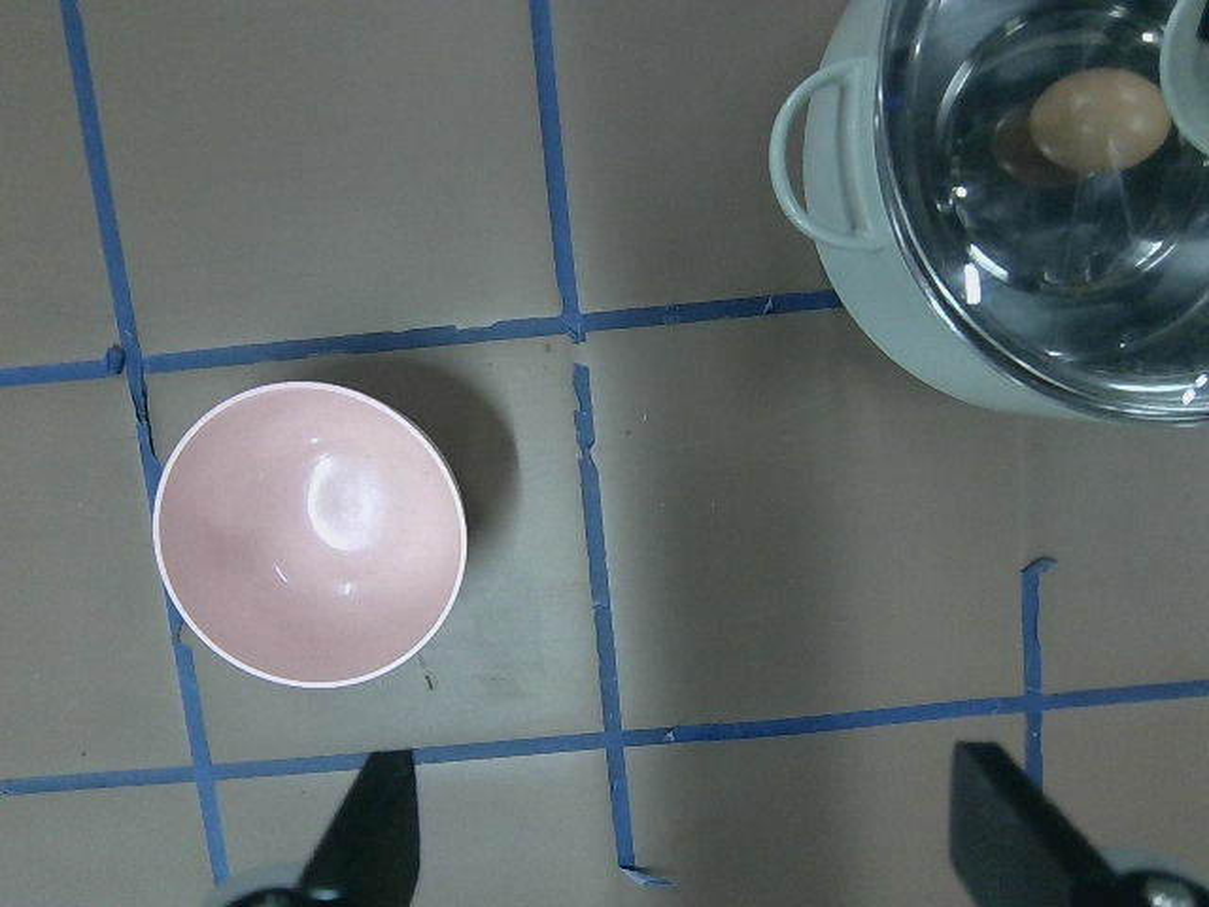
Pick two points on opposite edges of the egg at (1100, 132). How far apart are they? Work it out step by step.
Actual size: about 4.3 cm
Edges: (1100, 68), (1100, 172)
Size in pixels = 172 - 68 = 104 px
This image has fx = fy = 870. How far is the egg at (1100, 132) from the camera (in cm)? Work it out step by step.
Depth = focal length * actual size / size in pixels = 870 * 4.3 / 104 = 36.0 cm
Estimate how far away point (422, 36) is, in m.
0.444
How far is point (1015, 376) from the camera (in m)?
0.334
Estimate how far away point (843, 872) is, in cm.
51.3
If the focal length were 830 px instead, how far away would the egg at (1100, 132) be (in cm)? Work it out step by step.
Depth = focal length * actual size / size in pixels = 830 * 4.3 / 104 = 34.3 cm
